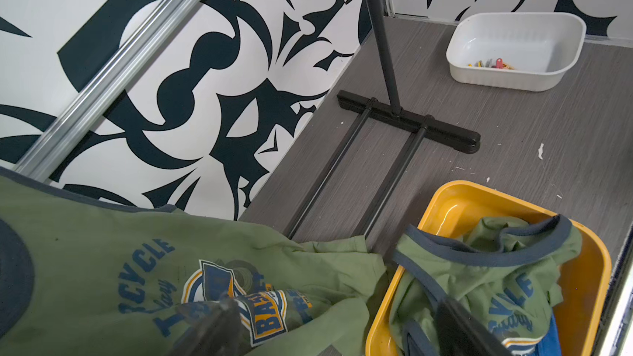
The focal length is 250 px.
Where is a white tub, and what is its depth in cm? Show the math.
Pixel: (536, 40)
Opposite edges: (516, 12), (516, 88)
Size in the image = 88 - 12 = 76 px
Actual size ≈ 18.4 cm
Depth = focal length × actual size / size in the image = 250 × 18.4 / 76 = 60.5 cm
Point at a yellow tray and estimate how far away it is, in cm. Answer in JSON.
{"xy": [465, 201], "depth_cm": 49.1}
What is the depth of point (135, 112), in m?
0.450
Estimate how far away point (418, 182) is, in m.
0.561
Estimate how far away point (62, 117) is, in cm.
37.4
